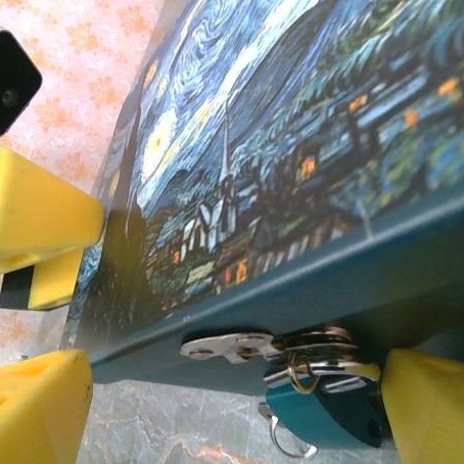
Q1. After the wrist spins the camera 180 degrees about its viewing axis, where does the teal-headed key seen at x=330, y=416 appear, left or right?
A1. left

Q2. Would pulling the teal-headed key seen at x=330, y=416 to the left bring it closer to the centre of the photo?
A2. yes

